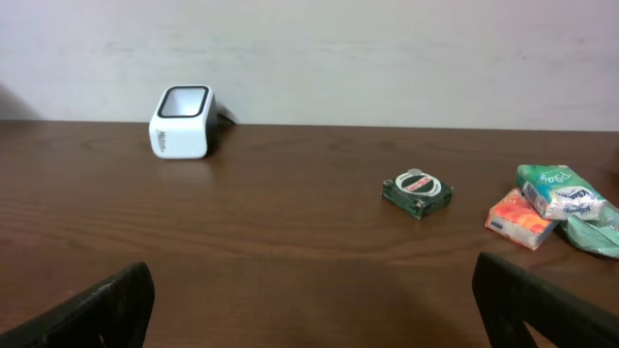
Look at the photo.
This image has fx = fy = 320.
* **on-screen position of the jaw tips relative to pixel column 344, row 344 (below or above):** above
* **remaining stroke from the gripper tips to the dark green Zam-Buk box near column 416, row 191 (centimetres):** 26.9
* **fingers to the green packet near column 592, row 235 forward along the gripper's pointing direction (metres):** 0.191
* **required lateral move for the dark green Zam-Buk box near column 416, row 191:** right
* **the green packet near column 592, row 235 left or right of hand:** right
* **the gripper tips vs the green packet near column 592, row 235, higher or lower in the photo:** lower
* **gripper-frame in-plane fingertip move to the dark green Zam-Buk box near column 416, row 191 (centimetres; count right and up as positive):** [13.2, -11.0]
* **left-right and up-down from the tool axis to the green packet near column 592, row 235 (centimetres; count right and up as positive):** [28.9, -11.8]
